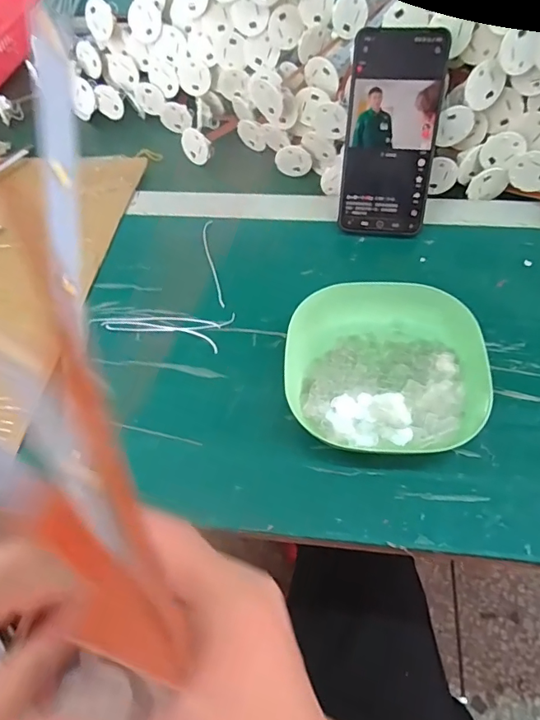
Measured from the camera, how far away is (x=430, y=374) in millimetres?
357

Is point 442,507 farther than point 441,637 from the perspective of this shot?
No

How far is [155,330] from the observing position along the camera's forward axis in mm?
410

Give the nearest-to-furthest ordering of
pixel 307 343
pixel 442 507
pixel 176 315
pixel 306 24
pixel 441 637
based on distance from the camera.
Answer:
pixel 442 507 → pixel 307 343 → pixel 176 315 → pixel 306 24 → pixel 441 637

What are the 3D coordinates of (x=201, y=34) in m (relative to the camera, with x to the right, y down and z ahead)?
(-0.074, -0.350, 0.512)

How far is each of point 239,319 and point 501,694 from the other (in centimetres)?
87.0

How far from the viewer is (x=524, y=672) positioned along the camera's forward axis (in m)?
0.844

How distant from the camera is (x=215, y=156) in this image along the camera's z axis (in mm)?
547

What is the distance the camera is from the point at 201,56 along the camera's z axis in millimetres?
526

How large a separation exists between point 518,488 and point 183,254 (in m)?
0.335

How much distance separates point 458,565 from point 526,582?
0.123m

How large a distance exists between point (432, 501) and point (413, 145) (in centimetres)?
29.5

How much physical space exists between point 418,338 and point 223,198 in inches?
10.20

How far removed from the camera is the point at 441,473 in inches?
13.01

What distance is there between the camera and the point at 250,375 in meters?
0.381

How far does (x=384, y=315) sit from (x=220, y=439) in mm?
167

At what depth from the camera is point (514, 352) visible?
14.68 inches

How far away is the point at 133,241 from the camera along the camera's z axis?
466 millimetres

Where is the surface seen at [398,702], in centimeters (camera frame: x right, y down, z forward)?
(12.2, 32.7, 45.6)

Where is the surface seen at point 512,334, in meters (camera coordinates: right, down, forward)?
(0.193, -0.021, 0.380)

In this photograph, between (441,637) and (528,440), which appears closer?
(528,440)

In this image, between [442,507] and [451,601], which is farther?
[451,601]

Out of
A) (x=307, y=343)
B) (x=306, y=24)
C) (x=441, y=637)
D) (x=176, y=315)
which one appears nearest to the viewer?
(x=307, y=343)
